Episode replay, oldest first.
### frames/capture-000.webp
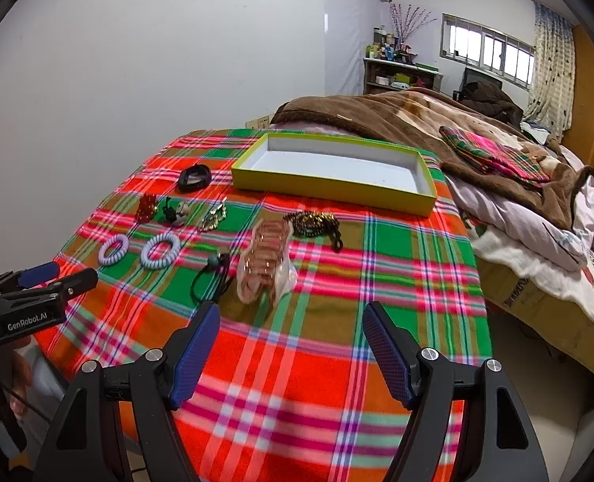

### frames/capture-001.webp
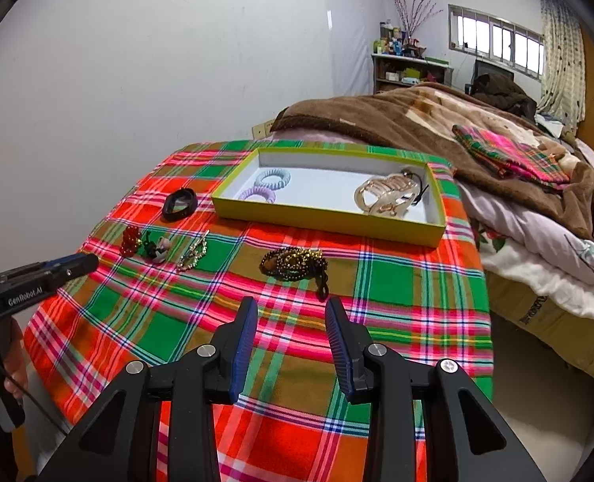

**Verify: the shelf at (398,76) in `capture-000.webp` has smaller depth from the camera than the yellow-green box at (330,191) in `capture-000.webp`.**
no

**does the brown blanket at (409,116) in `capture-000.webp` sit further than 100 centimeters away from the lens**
no

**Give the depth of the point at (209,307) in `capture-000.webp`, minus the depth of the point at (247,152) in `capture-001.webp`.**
-36.1 centimeters

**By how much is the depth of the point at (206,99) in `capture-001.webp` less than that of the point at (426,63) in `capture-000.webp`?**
82.1 centimeters

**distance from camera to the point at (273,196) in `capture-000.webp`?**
32.0 centimeters

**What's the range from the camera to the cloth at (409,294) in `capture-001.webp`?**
20.6 centimeters

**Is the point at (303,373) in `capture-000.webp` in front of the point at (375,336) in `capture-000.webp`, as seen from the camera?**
no

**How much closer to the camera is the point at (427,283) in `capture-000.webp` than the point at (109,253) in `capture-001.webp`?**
6.4 centimeters

